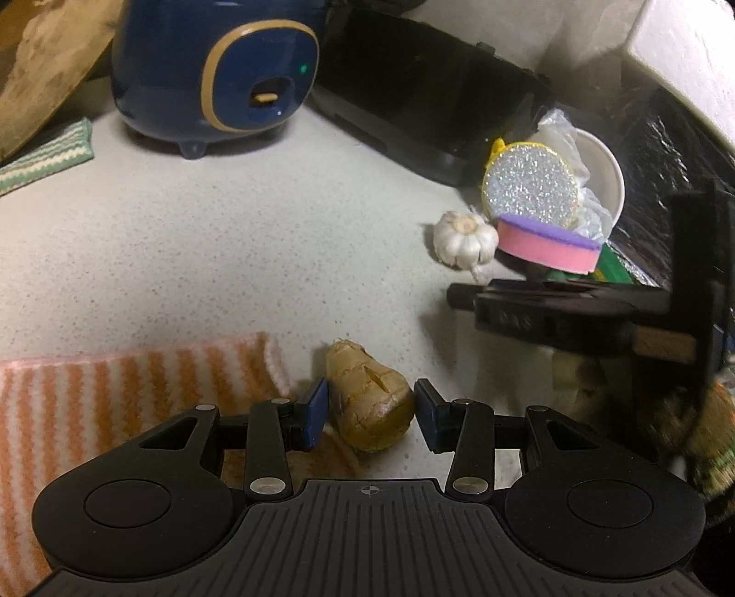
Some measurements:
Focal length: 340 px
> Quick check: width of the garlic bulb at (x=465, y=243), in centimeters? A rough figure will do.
Around 5 cm across.
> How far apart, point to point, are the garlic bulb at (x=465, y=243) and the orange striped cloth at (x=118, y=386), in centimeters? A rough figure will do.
Straight line: 26 cm.
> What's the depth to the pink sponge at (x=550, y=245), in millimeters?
I'd estimate 273 mm.
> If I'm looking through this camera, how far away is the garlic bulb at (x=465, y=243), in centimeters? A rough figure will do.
About 27 cm.
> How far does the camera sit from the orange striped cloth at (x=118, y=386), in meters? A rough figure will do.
Maybe 0.13 m.
